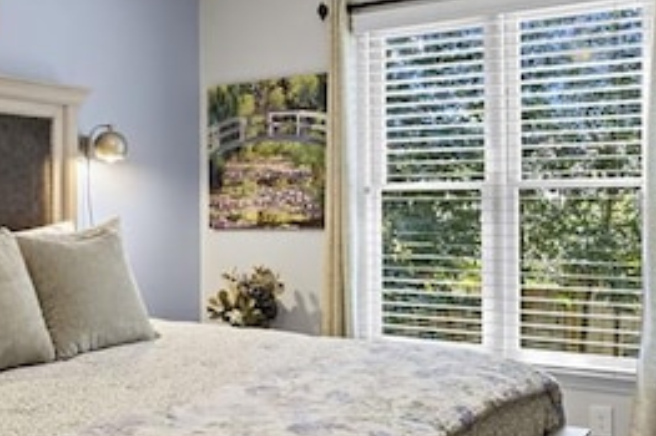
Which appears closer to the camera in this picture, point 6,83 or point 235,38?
point 6,83

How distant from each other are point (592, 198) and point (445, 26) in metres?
1.10

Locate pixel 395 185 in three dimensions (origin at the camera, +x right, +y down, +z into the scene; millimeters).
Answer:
(343, -167, 4146)

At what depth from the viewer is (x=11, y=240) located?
2732 millimetres

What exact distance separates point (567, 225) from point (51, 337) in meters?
2.33

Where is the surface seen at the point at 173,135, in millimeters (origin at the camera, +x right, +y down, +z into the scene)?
(-887, -469, 4526)

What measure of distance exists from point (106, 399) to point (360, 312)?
228 cm

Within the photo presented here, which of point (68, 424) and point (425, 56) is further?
point (425, 56)

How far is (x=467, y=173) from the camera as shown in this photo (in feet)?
12.9

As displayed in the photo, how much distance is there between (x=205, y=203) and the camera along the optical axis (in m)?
4.69

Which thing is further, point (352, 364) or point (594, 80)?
point (594, 80)

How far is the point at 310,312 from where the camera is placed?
437 cm

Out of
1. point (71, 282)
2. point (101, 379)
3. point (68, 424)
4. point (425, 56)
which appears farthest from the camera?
point (425, 56)

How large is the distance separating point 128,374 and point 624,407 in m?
2.27

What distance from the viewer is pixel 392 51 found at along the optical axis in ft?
13.6

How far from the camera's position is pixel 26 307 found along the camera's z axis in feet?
8.24

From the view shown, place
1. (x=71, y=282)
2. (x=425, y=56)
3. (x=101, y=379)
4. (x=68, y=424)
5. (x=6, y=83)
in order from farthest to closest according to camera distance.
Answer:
(x=425, y=56) > (x=6, y=83) > (x=71, y=282) > (x=101, y=379) > (x=68, y=424)

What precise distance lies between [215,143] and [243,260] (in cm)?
70

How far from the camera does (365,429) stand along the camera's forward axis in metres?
1.79

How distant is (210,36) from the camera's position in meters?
4.67

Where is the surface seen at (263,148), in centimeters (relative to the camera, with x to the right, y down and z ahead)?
(-37, -39, 446)

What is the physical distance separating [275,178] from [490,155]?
1.20 m

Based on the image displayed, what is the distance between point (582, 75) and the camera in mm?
3665
